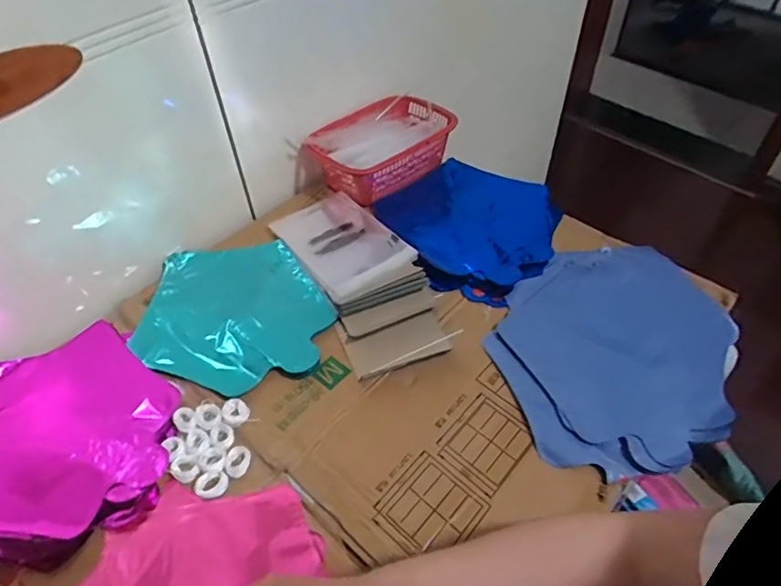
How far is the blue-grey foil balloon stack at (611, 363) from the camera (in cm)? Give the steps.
Edge pixels: (484, 350), (737, 351)
Actual span ≈ 29.6 cm
Span in the image = √((737 − 484)² + (351 − 350)²) = 253 px
Focal length ≈ 520 px
Distance from the camera = focal length × actual span / span in the image = 520 × 29.6 / 253 = 60.8 cm
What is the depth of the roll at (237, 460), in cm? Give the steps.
Edge pixels: (236, 445), (236, 478)
Actual span ≈ 3.2 cm
Span in the image = 478 − 445 = 33 px
Distance from the camera = focal length × actual span / span in the image = 520 × 3.2 / 33 = 50.4 cm
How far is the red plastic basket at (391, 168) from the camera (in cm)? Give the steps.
Edge pixels: (325, 184), (457, 116)
Actual span ≈ 23.3 cm
Span in the image = √((457 − 325)² + (184 − 116)²) = 148 px
Distance from the camera = focal length × actual span / span in the image = 520 × 23.3 / 148 = 81.9 cm
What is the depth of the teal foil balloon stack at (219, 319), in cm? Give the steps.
Edge pixels: (141, 317), (337, 317)
Actual span ≈ 23.6 cm
Span in the image = 337 − 141 = 196 px
Distance from the camera = focal length × actual span / span in the image = 520 × 23.6 / 196 = 62.6 cm
